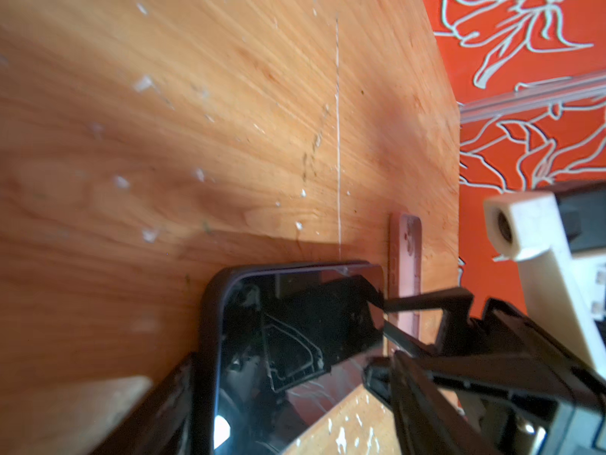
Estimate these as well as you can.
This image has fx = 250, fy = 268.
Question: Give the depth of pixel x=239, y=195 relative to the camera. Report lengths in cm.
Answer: about 11.4 cm

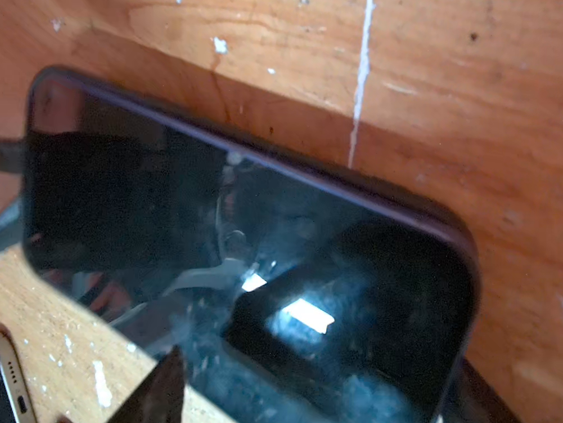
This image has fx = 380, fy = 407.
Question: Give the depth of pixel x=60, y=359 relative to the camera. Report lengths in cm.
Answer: about 19.6 cm

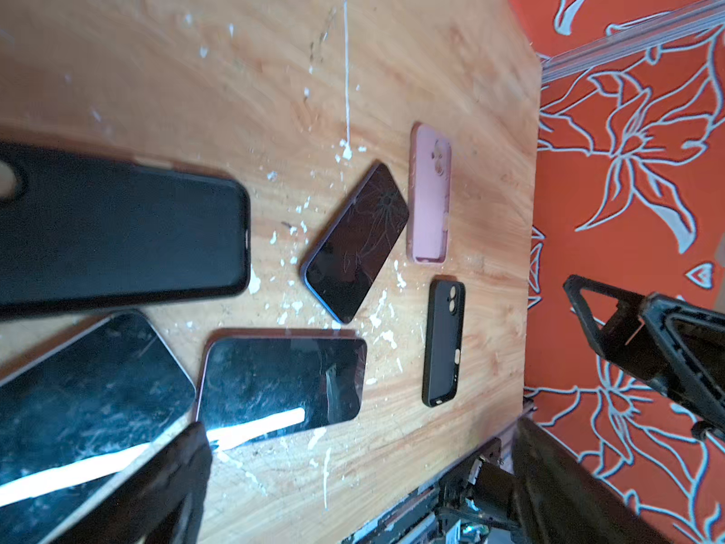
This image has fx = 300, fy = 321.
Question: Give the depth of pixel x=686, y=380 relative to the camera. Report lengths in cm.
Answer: about 20.5 cm

